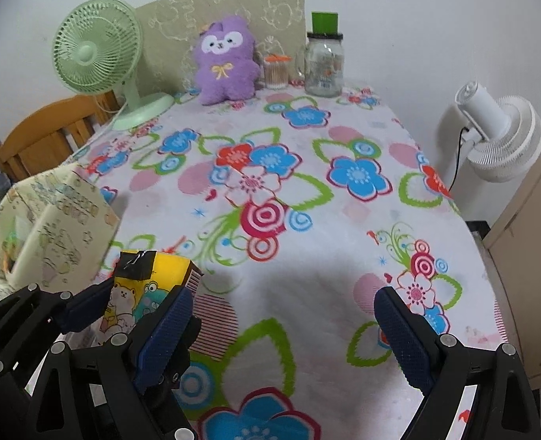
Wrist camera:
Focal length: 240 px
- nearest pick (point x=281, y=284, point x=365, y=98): Point x=281, y=284.
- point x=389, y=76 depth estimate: 51.4 centimetres.
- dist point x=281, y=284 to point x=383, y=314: 11.0 centimetres.
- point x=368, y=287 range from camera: 18.8 centimetres.
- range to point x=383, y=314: 9.7 centimetres.
